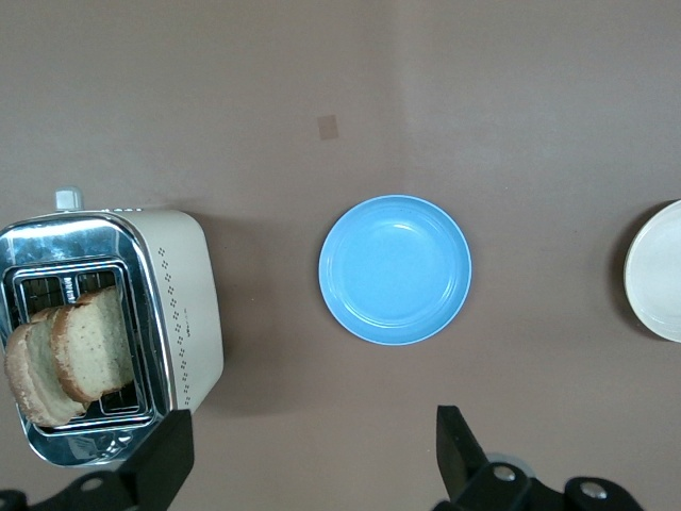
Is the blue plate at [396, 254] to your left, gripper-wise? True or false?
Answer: false
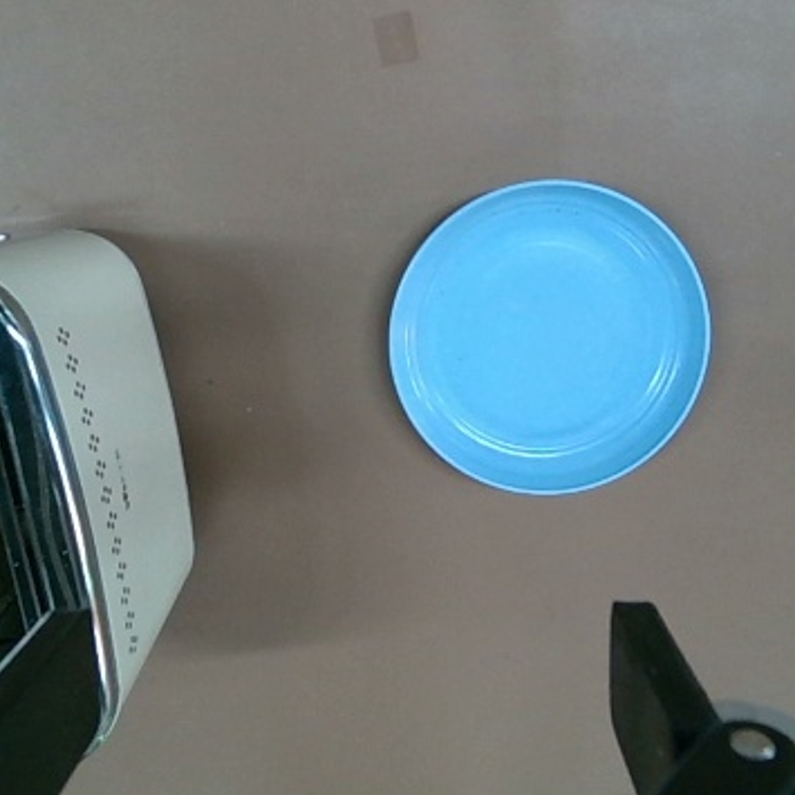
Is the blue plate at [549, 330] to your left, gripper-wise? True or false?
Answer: false
